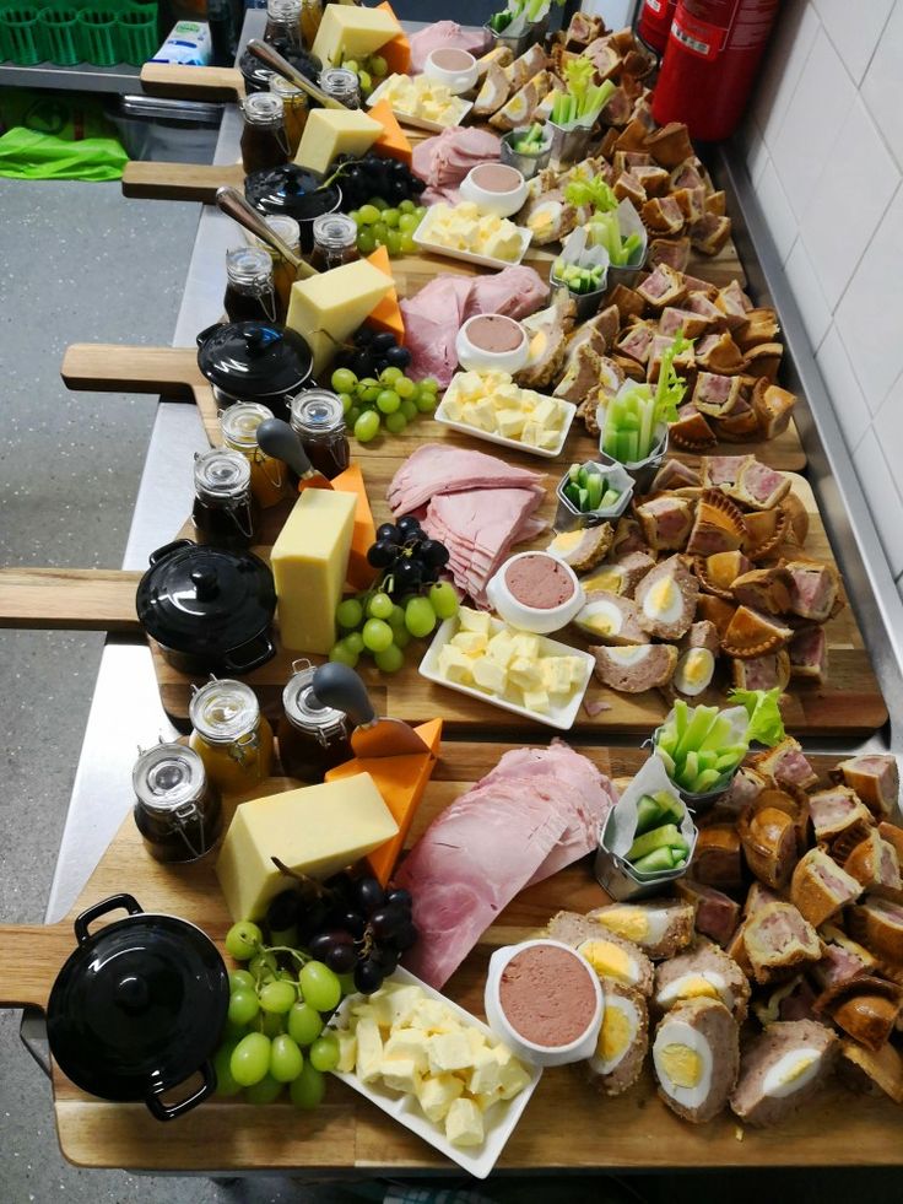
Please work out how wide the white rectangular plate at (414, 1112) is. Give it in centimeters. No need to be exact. 7 cm
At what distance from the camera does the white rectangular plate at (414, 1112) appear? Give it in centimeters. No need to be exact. 87 cm
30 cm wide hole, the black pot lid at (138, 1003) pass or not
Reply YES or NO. YES
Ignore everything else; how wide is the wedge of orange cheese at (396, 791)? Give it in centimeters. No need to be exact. 6 cm
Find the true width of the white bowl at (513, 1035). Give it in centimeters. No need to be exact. 8 cm
